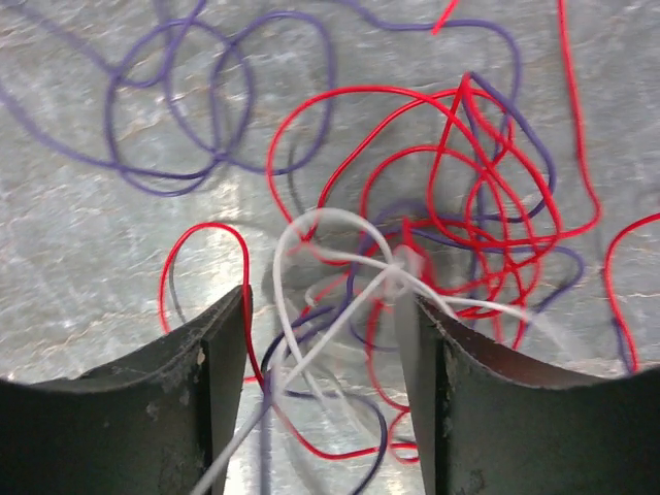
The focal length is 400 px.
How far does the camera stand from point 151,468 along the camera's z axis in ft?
0.221

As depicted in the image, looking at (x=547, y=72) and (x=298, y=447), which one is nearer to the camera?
(x=547, y=72)

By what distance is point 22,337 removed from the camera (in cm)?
17.8

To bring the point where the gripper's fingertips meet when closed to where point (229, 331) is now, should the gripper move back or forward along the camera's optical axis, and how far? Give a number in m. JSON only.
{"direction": "back", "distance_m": 0.034}

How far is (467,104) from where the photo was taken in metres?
0.146

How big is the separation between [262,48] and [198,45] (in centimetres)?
2.5

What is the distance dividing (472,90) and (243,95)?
0.085 meters

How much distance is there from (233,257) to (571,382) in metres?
0.127

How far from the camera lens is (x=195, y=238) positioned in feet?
0.537

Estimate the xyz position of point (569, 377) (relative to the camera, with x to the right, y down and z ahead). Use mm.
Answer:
(41, 22, 68)

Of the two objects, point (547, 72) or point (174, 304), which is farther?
point (174, 304)

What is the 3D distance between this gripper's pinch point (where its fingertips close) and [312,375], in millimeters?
40

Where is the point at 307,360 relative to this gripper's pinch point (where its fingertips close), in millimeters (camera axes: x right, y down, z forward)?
(-6, 28, 18)

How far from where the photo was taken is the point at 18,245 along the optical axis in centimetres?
17.1

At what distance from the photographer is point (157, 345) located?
9.2 cm

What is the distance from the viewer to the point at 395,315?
0.504 feet

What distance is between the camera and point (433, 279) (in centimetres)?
15.7

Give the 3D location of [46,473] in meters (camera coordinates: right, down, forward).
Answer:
(-0.032, 0.026, 0.046)

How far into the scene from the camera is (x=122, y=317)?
6.77 inches

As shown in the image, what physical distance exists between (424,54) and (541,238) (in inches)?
3.19

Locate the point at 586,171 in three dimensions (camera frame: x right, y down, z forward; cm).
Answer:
(9.4, -2.8, 14.6)

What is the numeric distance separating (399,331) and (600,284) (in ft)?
0.263

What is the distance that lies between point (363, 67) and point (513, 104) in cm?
5.6

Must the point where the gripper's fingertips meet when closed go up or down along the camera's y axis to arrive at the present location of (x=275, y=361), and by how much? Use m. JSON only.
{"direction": "down", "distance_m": 0.029}

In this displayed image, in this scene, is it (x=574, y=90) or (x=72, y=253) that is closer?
(x=574, y=90)
